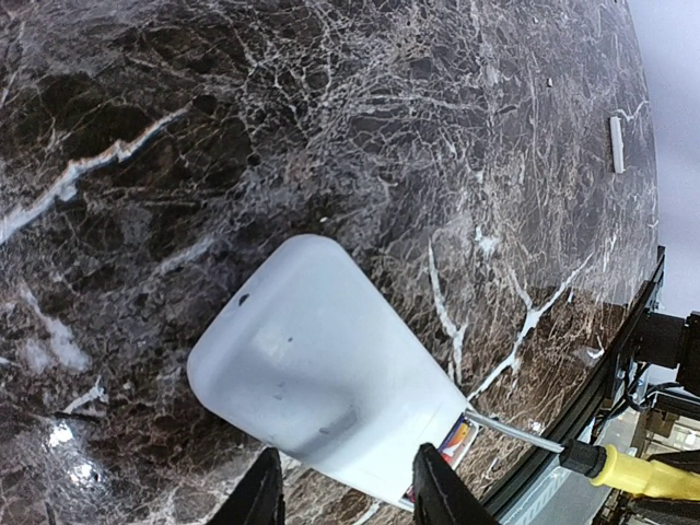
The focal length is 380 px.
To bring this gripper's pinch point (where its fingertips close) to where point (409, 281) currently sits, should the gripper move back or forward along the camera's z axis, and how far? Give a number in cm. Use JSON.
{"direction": "forward", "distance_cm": 4.3}

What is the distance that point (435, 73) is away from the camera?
5.16 inches

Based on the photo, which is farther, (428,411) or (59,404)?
(428,411)

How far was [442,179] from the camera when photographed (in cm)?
13.9

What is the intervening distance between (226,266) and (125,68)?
0.060 m

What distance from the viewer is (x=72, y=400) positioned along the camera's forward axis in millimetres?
78

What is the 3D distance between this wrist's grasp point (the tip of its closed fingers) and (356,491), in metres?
0.061

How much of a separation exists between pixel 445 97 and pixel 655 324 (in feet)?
1.316

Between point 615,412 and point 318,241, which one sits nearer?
point 318,241

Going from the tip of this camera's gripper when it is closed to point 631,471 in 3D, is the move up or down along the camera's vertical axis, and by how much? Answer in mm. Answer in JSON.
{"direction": "down", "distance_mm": 32}

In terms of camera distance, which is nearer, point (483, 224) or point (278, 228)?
point (278, 228)

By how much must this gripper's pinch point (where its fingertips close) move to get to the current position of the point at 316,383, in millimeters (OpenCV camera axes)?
(-9, -23, 3)

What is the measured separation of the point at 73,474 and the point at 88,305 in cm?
5.3

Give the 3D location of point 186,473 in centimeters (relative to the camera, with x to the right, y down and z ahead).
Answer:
(-4.8, 6.5, 9.8)

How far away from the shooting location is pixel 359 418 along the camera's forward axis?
0.346 feet

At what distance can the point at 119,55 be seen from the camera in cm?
7.4

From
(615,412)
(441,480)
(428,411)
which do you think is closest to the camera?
(441,480)

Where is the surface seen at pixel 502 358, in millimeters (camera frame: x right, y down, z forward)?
(85, 50, 181)

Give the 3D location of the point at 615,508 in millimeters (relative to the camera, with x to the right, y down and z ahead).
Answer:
(2508, 2229, 2266)

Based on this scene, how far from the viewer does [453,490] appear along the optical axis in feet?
0.217

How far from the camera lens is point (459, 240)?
14.9 centimetres

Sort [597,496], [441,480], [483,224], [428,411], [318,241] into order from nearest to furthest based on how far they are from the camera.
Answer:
[441,480], [318,241], [428,411], [483,224], [597,496]

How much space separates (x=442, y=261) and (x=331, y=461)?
8.5 cm

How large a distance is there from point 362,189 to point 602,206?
23.6 centimetres

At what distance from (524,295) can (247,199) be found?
154mm

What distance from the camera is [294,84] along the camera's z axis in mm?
102

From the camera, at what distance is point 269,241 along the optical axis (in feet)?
0.344
